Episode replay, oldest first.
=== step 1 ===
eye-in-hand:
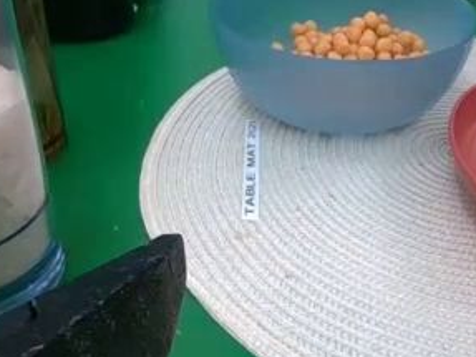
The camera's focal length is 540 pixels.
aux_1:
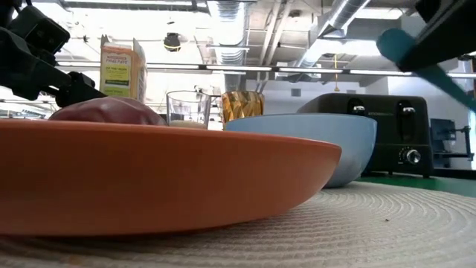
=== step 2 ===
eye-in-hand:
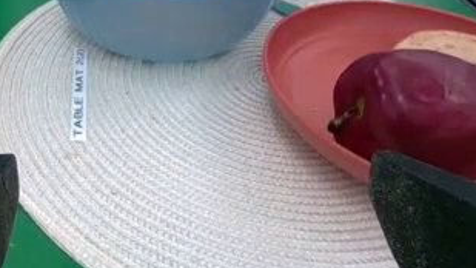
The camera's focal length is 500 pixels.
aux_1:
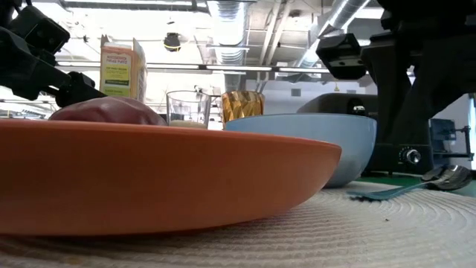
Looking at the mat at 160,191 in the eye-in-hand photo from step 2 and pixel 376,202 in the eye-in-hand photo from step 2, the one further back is the mat at 160,191 in the eye-in-hand photo from step 2.
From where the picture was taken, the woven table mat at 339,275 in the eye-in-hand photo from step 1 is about 25.1 centimetres away.
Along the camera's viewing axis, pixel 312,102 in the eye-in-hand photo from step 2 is 32.1 centimetres out.
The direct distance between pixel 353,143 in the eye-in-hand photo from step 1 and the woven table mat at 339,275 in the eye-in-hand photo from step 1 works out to 10.9 centimetres.
